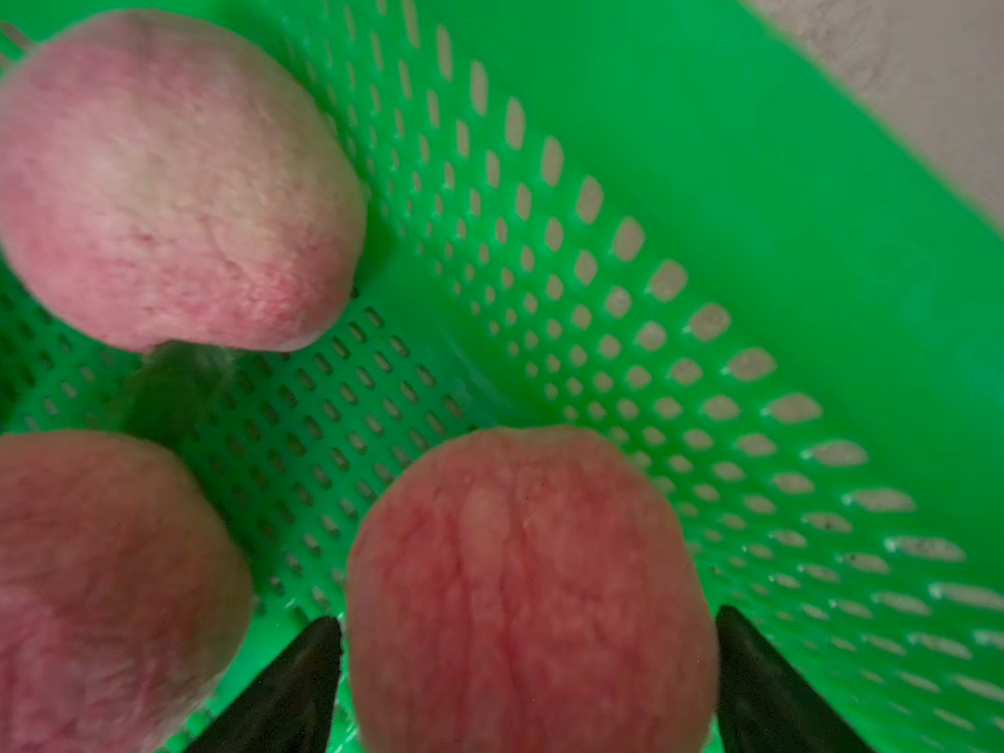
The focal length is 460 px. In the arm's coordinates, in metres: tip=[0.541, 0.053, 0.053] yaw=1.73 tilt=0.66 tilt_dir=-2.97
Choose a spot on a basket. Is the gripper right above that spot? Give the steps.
Basket: pixel (854, 257)
Going straight down, the gripper lands at: (519, 642)
Offset right in the image ≈ 0.035 m
Offset up in the image ≈ 0.052 m
Image right, in the arm's axes = (cos(yaw), sin(yaw)) = (cos(1.73), sin(1.73)) = (-0.159, 0.987)
Image up, in the arm's axes = (-sin(yaw), cos(yaw)) = (-0.987, -0.159)
Move = offset right · image right + offset up · image up = 0.035 · (-0.159, 0.987) + 0.052 · (-0.987, -0.159) = (-0.057, 0.026) m
Target = tip + move = (0.541, 0.053) + (-0.057, 0.026) = (0.484, 0.079) m
Distance to move = √((-0.057)² + 0.026²) = 0.063 m
Lined up (within 0.02 m)? 0.063 ≥ 0.02, so no
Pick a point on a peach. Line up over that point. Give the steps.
Peach: pixel (529, 588)
Going straight down, the gripper lands at: (519, 642)
Offset right in the image ≈ 0.002 m
Offset up in the image ≈ 0.016 m
Image right, in the arm's axes = (cos(yaw), sin(yaw)) = (cos(1.73), sin(1.73)) = (-0.159, 0.987)
Image up, in the arm's axes = (-sin(yaw), cos(yaw)) = (-0.987, -0.159)
Move = offset right · image right + offset up · image up = 0.002 · (-0.159, 0.987) + 0.016 · (-0.987, -0.159) = (-0.016, -0.001) m
Target = tip + move = (0.541, 0.053) + (-0.016, -0.001) = (0.525, 0.052) m
Distance to move = √((-0.016)² + (-0.001)²) = 0.016 m
Lined up already (within 0.02 m)? 0.016 < 0.02, so yes
